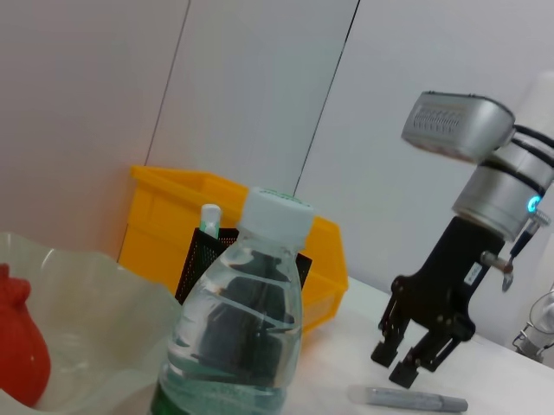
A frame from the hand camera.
* **depth reading for pixel 342,367:** 52.1 centimetres
* **pixel 138,137 vs the knife at 409,399 depth delta:** 7.7 centimetres
* **pixel 201,233 z-depth:** 41.3 centimetres
* **farther target (pixel 90,81, pixel 74,387):** pixel 90,81
